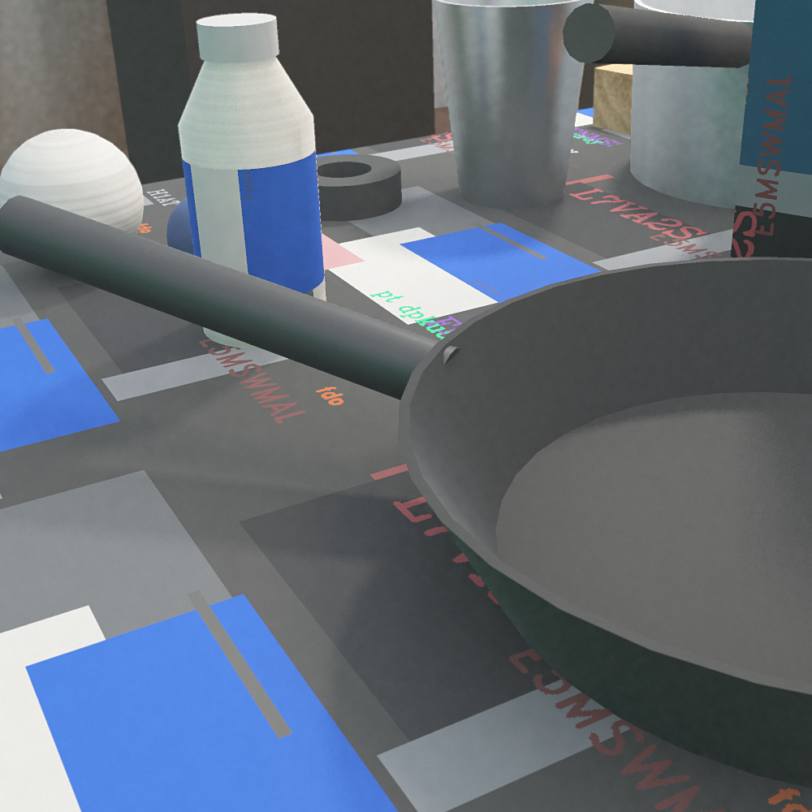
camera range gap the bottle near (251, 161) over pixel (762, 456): 6.5 centimeters
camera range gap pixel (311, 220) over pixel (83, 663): 16.5 centimeters
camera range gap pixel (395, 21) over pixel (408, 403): 173.4 centimeters
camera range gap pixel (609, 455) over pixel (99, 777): 11.4 centimeters
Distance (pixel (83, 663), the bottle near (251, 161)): 21.2 centimeters
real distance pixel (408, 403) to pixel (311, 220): 16.2 centimeters
